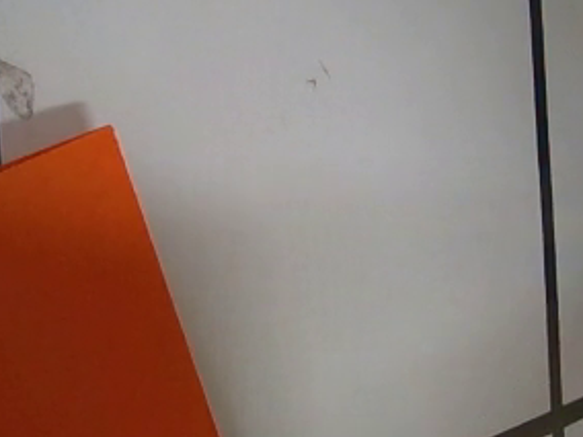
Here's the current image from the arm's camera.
(1) Tell me if the surface at <555, 27> is beyond 20 centimeters from the camera.
Solution: No.
(2) Can you tell how far the surface at <124, 249> is from the camera, in centimetres? Number only.
Solution: 8.2
(3) am i right that the surface at <87, 316> is further from camera than the surface at <489, 300>
Solution: No.
(4) distance camera the surface at <540, 130>
I need it in centimetres. Number only.
Solution: 14.3
(5) Give me the range from the camera to the surface at <430, 87>. I need it in centimetres. Number only.
Solution: 12.2
(6) Let me know the depth of the surface at <274, 117>. I need it in centimetres. Number only.
Solution: 10.1
